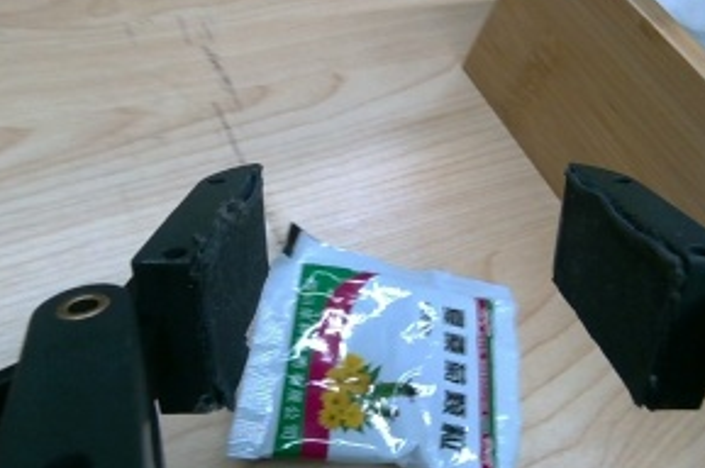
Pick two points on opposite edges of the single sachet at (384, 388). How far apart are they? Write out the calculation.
Physical size ≈ 5.9 cm
Opposite edges: (370, 461), (408, 269)
Size in the image = √((408 - 370)² + (461 - 269)²) = 196 px
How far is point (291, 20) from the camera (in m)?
0.229
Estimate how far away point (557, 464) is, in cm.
15.5
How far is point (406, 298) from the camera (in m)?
0.161
